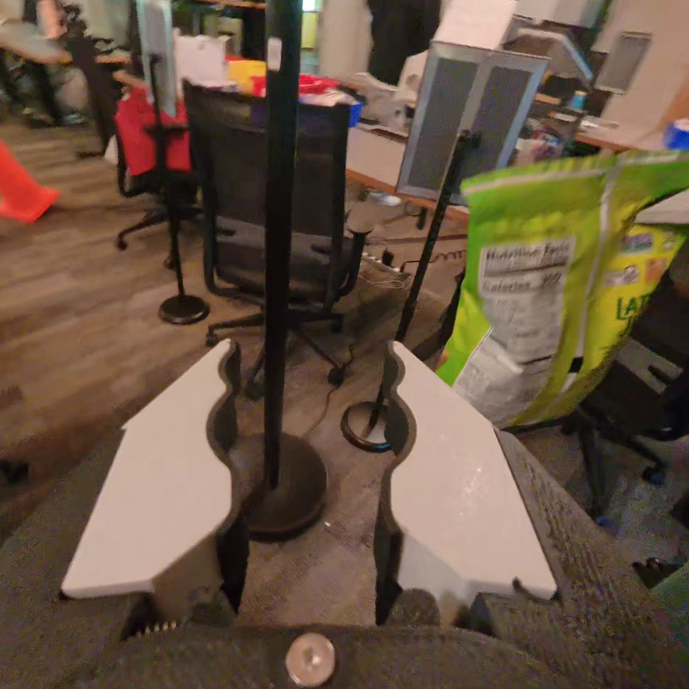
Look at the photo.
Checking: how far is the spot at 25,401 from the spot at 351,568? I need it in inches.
Roughly 53.9 in
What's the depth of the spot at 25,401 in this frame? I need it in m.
Roughly 1.469 m
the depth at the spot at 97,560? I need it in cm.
Roughly 5.9 cm
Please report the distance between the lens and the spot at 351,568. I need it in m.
Roughly 1.172 m
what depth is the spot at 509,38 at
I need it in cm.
Roughly 168.5 cm
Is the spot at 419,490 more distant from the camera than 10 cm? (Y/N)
N
